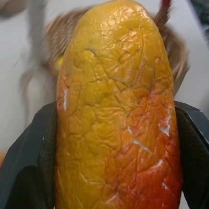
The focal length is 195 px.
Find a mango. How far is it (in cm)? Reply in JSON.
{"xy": [116, 110], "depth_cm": 6.6}
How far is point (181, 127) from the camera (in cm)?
7.4
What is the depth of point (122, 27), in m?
0.076
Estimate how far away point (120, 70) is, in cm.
6.9
